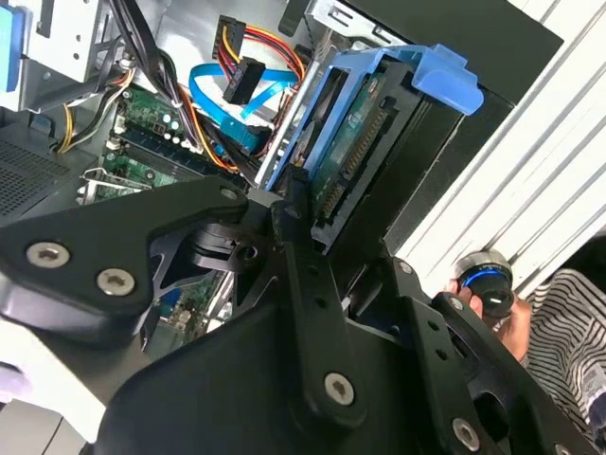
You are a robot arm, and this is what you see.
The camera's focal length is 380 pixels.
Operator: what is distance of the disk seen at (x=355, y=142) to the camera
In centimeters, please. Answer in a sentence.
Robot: Measured from the camera, the disk seen at (x=355, y=142) is 11.9 cm away.
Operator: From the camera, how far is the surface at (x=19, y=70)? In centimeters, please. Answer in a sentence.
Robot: The depth of the surface at (x=19, y=70) is 21.2 cm.
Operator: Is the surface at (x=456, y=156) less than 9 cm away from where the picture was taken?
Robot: No.
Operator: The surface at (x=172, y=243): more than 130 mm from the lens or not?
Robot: No.
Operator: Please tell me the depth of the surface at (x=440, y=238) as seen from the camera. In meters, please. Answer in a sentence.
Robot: In this image, the depth of the surface at (x=440, y=238) is roughly 0.451 m.
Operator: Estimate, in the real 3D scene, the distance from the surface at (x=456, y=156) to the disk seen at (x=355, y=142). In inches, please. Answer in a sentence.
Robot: The surface at (x=456, y=156) and the disk seen at (x=355, y=142) are 4.7 in apart.
